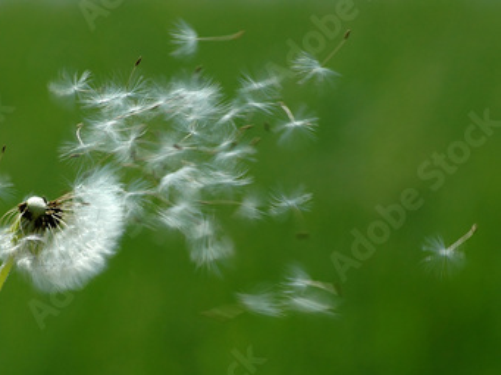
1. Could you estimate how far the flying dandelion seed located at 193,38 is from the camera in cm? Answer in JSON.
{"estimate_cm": 31.3}
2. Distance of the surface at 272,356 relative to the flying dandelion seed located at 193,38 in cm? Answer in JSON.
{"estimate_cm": 15.5}
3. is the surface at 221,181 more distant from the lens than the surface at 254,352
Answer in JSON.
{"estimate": false}
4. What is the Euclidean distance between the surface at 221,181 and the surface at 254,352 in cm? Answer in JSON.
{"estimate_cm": 16.4}
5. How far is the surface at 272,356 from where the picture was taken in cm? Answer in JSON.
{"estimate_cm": 44.1}
